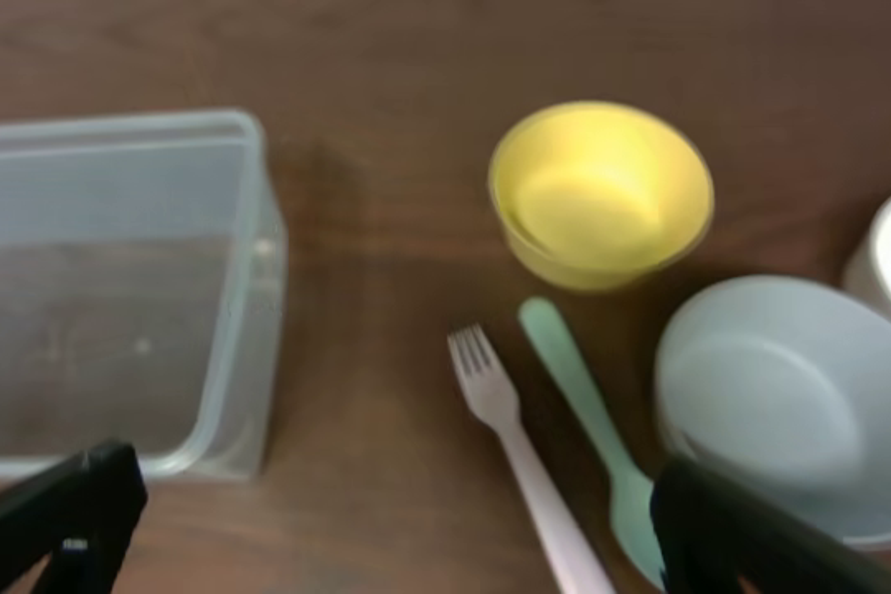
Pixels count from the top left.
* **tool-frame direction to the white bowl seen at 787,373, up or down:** down
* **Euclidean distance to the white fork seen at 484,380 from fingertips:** 215 millimetres
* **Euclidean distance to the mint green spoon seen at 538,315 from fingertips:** 237 millimetres
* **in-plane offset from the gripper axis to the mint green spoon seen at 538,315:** right: 86 millimetres / down: 71 millimetres
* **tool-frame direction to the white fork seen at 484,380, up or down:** down
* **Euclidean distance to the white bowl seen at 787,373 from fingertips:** 284 millimetres
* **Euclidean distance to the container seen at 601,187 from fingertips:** 315 millimetres
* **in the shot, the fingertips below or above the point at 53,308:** below
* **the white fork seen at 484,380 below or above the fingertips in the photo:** above
